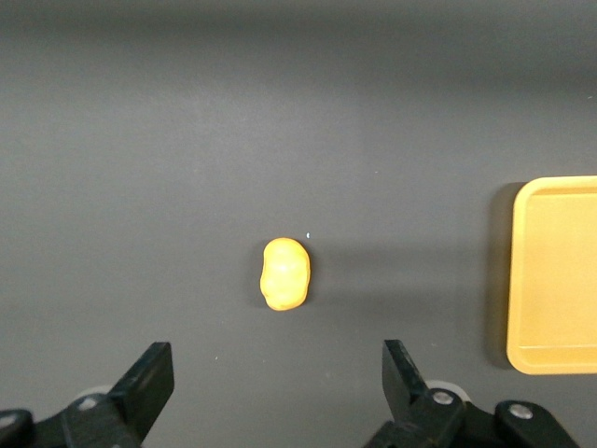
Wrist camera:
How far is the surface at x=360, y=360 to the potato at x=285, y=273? 18.4 centimetres
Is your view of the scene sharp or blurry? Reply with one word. Sharp
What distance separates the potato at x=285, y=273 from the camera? 45.0 centimetres
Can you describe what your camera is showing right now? A small, lumpy yellow object lies on a plain grey surface, with part of a yellow tray to the right and two black gripper fingers at the bottom.
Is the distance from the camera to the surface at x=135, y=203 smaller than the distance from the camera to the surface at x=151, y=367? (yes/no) no
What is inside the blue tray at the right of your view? The tray is yellow, not blue, and the visible part looks empty.
